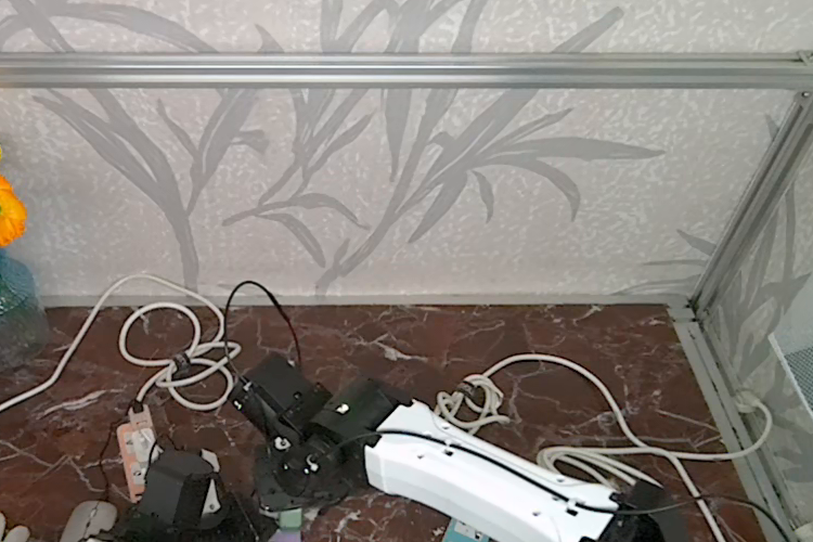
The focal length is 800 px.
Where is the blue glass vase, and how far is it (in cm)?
(0, 322), 108.5 cm
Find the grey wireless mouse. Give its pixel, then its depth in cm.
(87, 515), 97.5 cm
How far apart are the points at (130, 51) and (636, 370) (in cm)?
81.4
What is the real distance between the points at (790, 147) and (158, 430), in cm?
90.2
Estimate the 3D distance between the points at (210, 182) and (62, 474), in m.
0.446
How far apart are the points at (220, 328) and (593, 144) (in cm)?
58.0
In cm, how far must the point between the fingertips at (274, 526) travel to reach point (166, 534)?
21.8
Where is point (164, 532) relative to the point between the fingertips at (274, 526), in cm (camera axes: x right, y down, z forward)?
-10.1, -3.1, -19.2
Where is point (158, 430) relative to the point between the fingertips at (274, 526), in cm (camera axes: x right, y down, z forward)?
-15.8, -10.4, 12.4
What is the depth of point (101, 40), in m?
0.954
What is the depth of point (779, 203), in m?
1.089
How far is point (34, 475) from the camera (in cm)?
104.2
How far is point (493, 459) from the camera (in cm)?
57.6
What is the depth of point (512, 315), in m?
1.223
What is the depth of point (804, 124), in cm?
100.4
